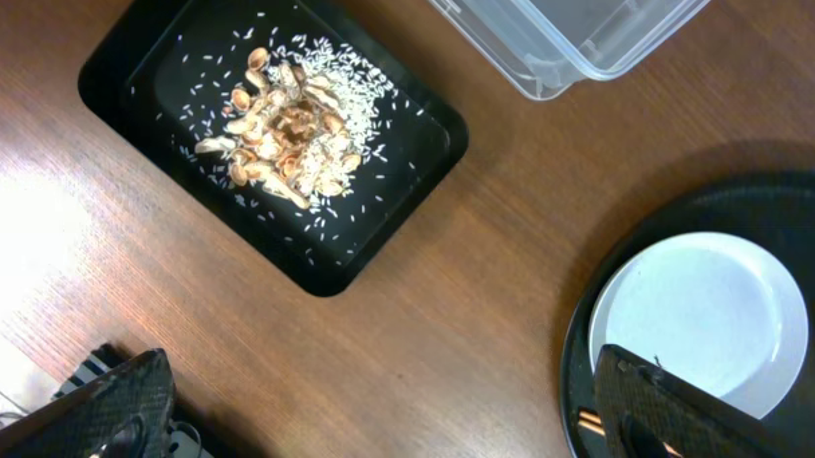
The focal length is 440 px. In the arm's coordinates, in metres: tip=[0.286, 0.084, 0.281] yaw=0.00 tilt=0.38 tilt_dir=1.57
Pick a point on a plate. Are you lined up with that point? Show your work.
Plate: at (700, 306)
Where the gripper would land: (387, 232)
Offset right in the picture: about 0.280 m
Offset up in the picture: about -0.064 m
Picture right, in the arm's axes = (cos(yaw), sin(yaw)) = (cos(0.00), sin(0.00)) = (1.000, 0.000)
Picture up, in the arm's axes = (-sin(yaw), cos(yaw)) = (0.000, 1.000)
Move = offset right * picture right + offset up * picture up = 0.280 * (1.000, 0.000) + (-0.064) * (0.000, 1.000) = (0.280, -0.064) m
Goal = tip + move = (0.286, 0.084) + (0.280, -0.064) = (0.566, 0.020) m
Length of the move = sqrt(0.280^2 + (-0.064)^2) = 0.287 m
Lined up (within 0.02 m)? 0.287 >= 0.02, so no
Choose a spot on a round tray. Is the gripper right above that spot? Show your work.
Round tray: at (756, 208)
Where the gripper would land: (387, 232)
Offset right in the picture: about 0.323 m
Offset up in the picture: about 0.024 m
Picture right, in the arm's axes = (cos(yaw), sin(yaw)) = (cos(0.00), sin(0.00)) = (1.000, 0.000)
Picture up, in the arm's axes = (-sin(yaw), cos(yaw)) = (0.000, 1.000)
Move = offset right * picture right + offset up * picture up = 0.323 * (1.000, 0.000) + 0.024 * (0.000, 1.000) = (0.323, 0.024) m
Goal = tip + move = (0.286, 0.084) + (0.323, 0.024) = (0.609, 0.108) m
Length of the move = sqrt(0.323^2 + 0.024^2) = 0.324 m
Lined up (within 0.02 m)? 0.324 >= 0.02, so no
